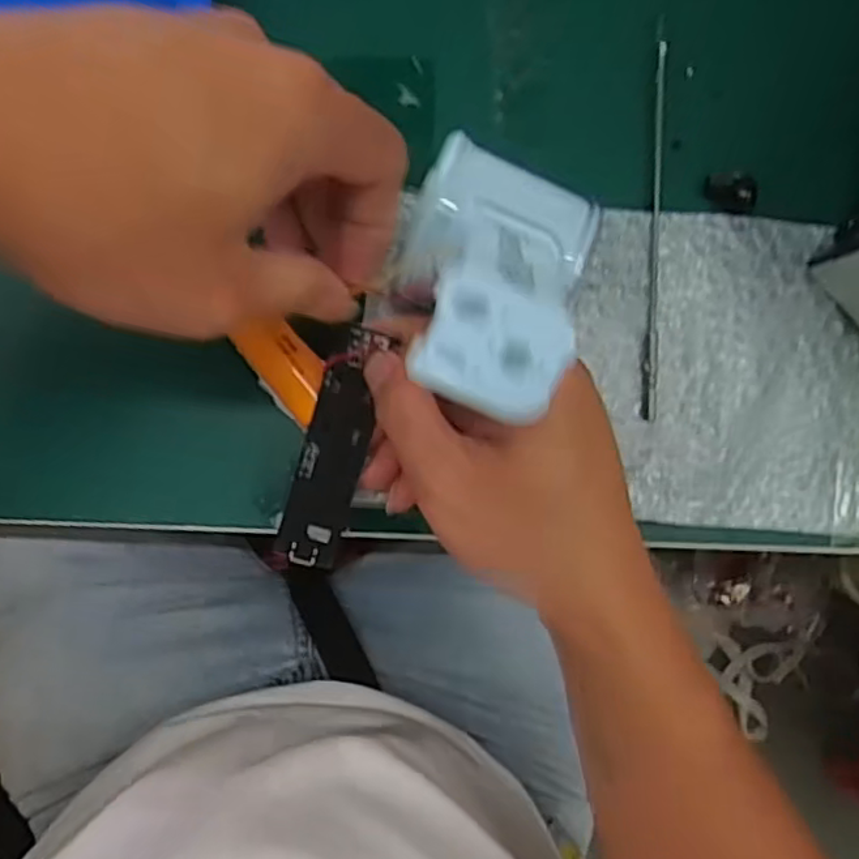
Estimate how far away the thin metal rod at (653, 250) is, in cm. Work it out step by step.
Edges: (665, 37), (646, 421)
Physical size ≈ 15.4 cm
Apparent size = sqrt((665 - 646)^2 + (421 - 37)^2) = 384 px
Focal length ≈ 780 px
Depth = focal length * physical size / apparent size = 780 * 15.4 / 384 = 31.3 cm
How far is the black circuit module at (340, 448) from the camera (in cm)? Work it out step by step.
Edges: (369, 330), (301, 567)
Physical size ≈ 9.2 cm
Apparent size = sqrt((369 - 301)^2 + (567 - 330)^2) = 247 px
Depth = focal length * physical size / apparent size = 780 * 9.2 / 247 = 29.1 cm
